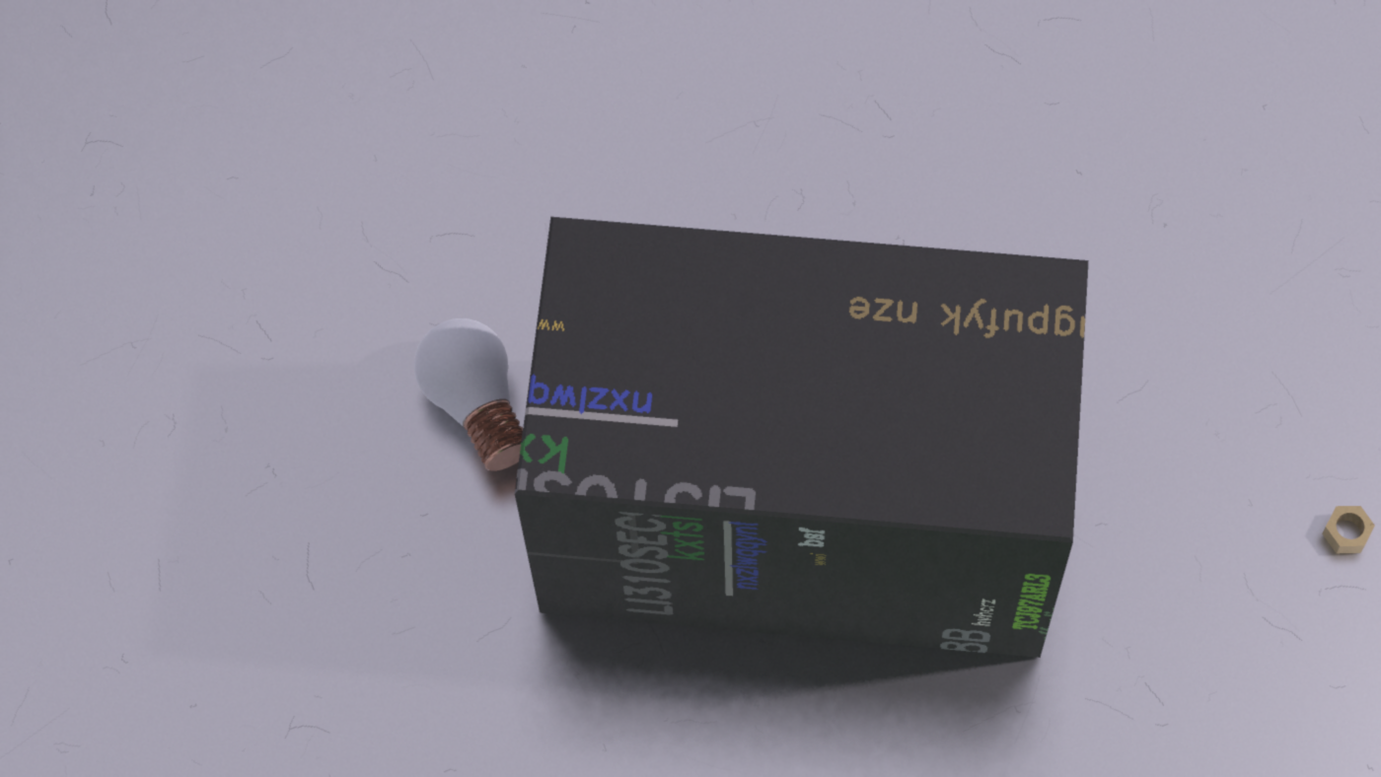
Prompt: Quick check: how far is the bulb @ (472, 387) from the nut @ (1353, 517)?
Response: 0.20 m.

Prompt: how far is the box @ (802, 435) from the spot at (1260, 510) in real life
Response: 0.13 m.

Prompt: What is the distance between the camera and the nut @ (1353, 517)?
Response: 0.69 m.

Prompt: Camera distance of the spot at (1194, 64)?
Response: 0.73 m.

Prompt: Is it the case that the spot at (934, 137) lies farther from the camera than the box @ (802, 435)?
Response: Yes.

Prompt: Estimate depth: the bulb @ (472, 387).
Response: 0.69 m.

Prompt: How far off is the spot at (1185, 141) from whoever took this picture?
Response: 0.73 m.

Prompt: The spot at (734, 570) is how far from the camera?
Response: 0.64 m.

